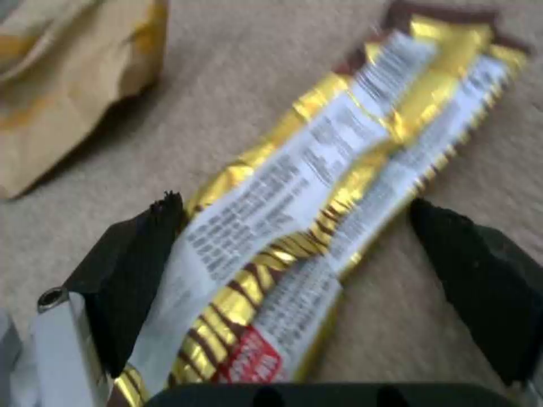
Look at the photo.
What distance separates the spot at column 270, row 202 from the camera in m?
Answer:
0.129
For this image, determine the depth of the spot at column 51, row 51. Measure in m.
Answer:
0.198
Say the depth of the spot at column 86, row 172. Measure in m.
Answer:
0.200
which is deeper the spot at column 341, row 323 or the spot at column 54, row 340
Answer:
spot at column 341, row 323
Who is nearer to the camera, the spot at column 515, row 348 or the spot at column 234, row 300?
Answer:
spot at column 515, row 348
Distance, the spot at column 234, row 300 to the spot at column 515, row 348 in m?
Answer:
0.083
